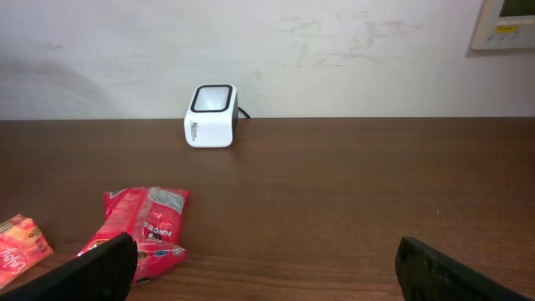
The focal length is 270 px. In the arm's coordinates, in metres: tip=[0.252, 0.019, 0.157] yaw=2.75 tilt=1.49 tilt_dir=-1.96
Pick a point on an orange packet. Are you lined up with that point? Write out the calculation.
Orange packet: at (25, 247)
Spot straight below the gripper: below the picture
Offset right in the picture ≈ -0.261 m
Offset up in the picture ≈ 0.129 m
Picture right, in the arm's axes = (cos(yaw), sin(yaw)) = (cos(2.75), sin(2.75)) = (-0.924, 0.382)
Picture up, in the arm's axes = (-sin(yaw), cos(yaw)) = (-0.382, -0.924)
Move = offset right × picture right + offset up × picture up = -0.261 × (-0.924, 0.382) + 0.129 × (-0.382, -0.924) = (0.192, -0.219) m
Goal = tip + move = (0.252, 0.019) + (0.192, -0.219) = (0.444, -0.200) m
Distance to move = √(0.192² + (-0.219)²) = 0.291 m
Lined up (within 0.02 m)? 0.291 ≥ 0.02, so no
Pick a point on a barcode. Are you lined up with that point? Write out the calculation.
Barcode: at (162, 196)
Spot straight below the gripper: below the picture
Offset right in the picture ≈ -0.135 m
Offset up in the picture ≈ 0.198 m
Picture right, in the arm's axes = (cos(yaw), sin(yaw)) = (cos(2.75), sin(2.75)) = (-0.924, 0.382)
Picture up, in the arm's axes = (-sin(yaw), cos(yaw)) = (-0.382, -0.924)
Move = offset right × picture right + offset up × picture up = -0.135 × (-0.924, 0.382) + 0.198 × (-0.382, -0.924) = (0.049, -0.235) m
Goal = tip + move = (0.252, 0.019) + (0.049, -0.235) = (0.301, -0.216) m
Distance to move = √(0.049² + (-0.235)²) = 0.240 m
Lined up (within 0.02 m)? 0.240 ≥ 0.02, so no
